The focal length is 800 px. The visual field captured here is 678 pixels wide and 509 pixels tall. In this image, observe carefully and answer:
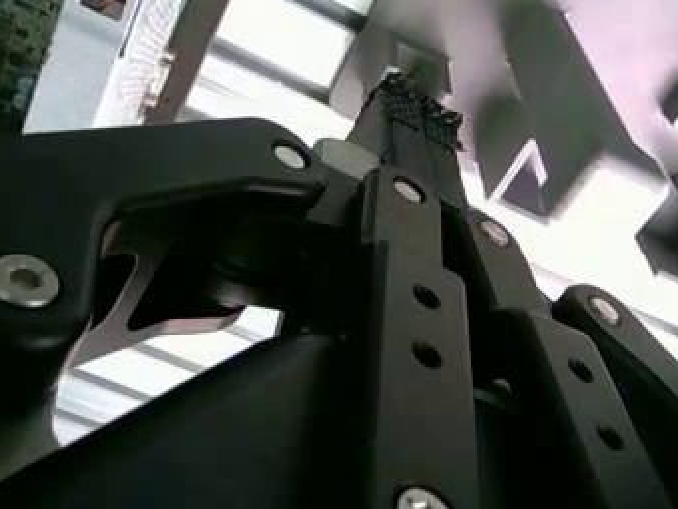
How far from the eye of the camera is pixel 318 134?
1.279 ft

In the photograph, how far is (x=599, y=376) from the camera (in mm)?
97

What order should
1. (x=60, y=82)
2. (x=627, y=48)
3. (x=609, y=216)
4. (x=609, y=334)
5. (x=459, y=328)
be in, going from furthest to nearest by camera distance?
(x=627, y=48) > (x=609, y=216) > (x=60, y=82) > (x=609, y=334) > (x=459, y=328)

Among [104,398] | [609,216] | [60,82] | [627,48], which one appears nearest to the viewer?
[60,82]

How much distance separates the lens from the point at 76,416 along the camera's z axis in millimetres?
508

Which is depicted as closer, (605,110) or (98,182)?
(98,182)

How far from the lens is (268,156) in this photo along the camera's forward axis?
111mm

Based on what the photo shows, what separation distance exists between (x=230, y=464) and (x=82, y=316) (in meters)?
0.019

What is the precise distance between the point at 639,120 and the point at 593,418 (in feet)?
1.035

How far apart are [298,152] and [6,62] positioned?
0.279 metres

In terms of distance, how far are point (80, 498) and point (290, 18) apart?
1.043 feet

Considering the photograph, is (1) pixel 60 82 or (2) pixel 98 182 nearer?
(2) pixel 98 182

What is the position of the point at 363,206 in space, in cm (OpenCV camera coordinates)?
(0.4, -0.7, 11.3)

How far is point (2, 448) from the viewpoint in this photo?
0.072 metres

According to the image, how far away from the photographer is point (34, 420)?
77 millimetres

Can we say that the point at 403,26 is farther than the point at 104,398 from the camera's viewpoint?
No

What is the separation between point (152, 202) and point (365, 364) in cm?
3.2

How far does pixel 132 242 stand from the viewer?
0.094 meters

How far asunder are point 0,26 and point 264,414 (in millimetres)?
317

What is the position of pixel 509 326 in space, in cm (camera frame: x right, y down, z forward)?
(2.2, 0.9, 10.3)

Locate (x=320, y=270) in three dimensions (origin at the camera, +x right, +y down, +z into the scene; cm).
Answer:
(-0.3, 0.2, 11.3)

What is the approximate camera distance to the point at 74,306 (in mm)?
74

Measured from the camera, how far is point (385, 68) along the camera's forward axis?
320 millimetres
